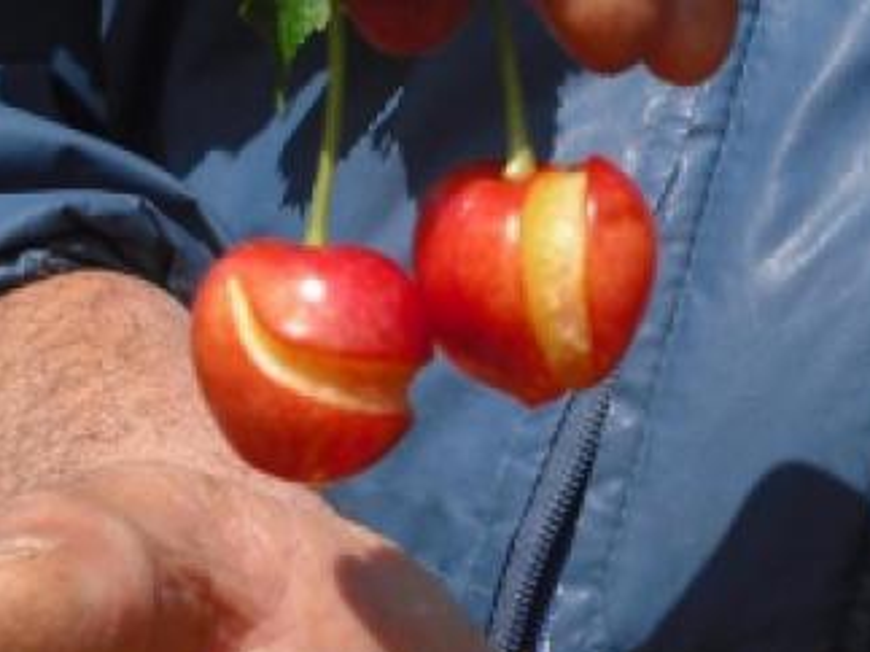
(1) From the camera's point of view, is the spot at x=28, y=623 or the spot at x=319, y=629 farther away?
Solution: the spot at x=319, y=629
(2) Tell me if the red and yellow cherry at x=534, y=273 is nearer to the camera than 60 cm.
Solution: yes
(3) camera to the spot at x=585, y=111 distance pls
Solution: about 43.8 cm
(4) In this picture, how far from the camera is the spot at x=52, y=634?
Solution: about 33.3 cm
(5) Please determine how far apart the red and yellow cherry at x=534, y=273 and the spot at x=52, y=634 are.
Solution: about 6.3 cm
(6) I'm wondering how far the spot at x=28, y=623 is from the spot at x=319, y=629.
Solution: about 5.8 cm
